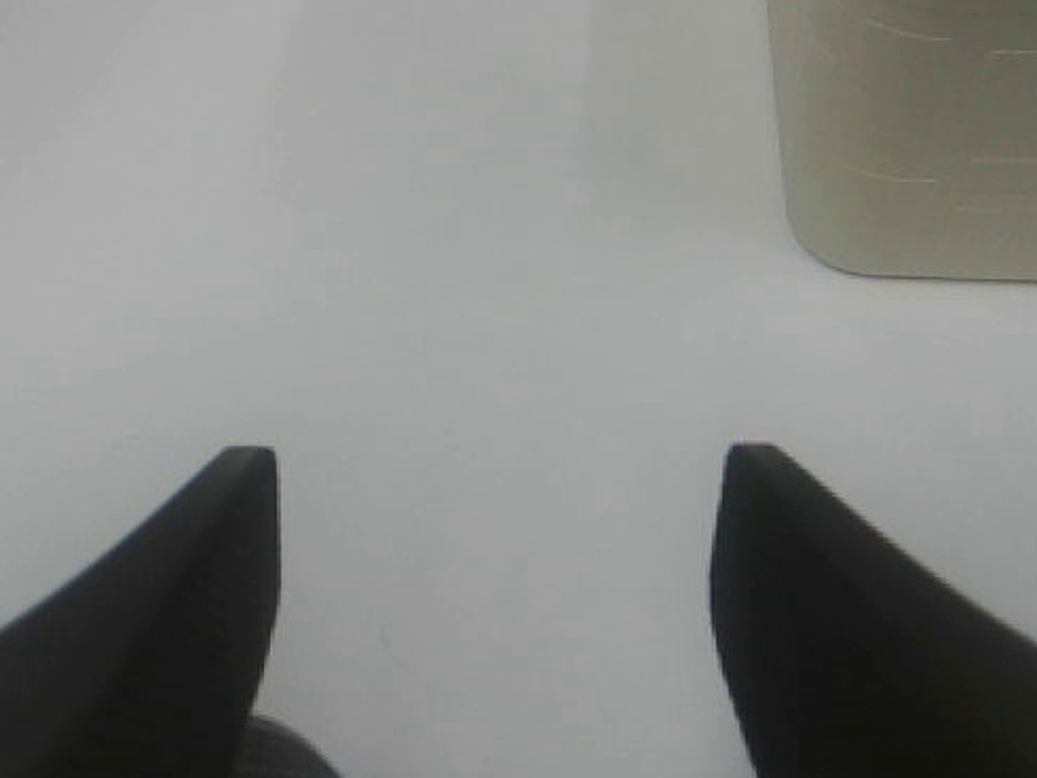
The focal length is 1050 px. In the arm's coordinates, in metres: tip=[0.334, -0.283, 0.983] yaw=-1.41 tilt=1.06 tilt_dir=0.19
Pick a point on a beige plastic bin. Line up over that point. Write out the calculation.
Beige plastic bin: pixel (970, 30)
Where the gripper would land: below the image
Gap right in the image ~ 0.143 m
Gap up in the image ~ 0.200 m
Image right, in the arm's axes = (cos(yaw), sin(yaw)) = (cos(-1.41), sin(-1.41)) = (0.160, -0.987)
Image up, in the arm's axes = (-sin(yaw), cos(yaw)) = (0.987, 0.160)
Move = gap right * image right + gap up * image up = 0.143 * (0.160, -0.987) + 0.200 * (0.987, 0.160) = (0.220, -0.109) m
Target = tip + move = (0.334, -0.283) + (0.220, -0.109) = (0.554, -0.392) m
Length of the move = sqrt(0.220**2 + (-0.109)**2) = 0.246 m
Lined up before the move (within 0.02 m)? 0.246 >= 0.02, so no
